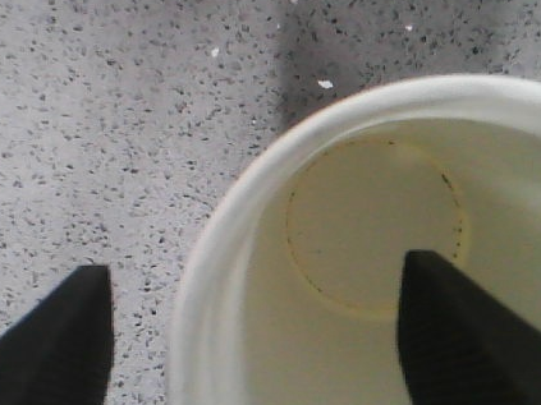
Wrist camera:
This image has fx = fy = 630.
Measured left/right from the fingertips, the cup sits 0.064 m to the right.
Looking through the camera, the cup is about 0.146 m away.
To line the gripper up with the cup in its own frame, it must move 0.009 m up.
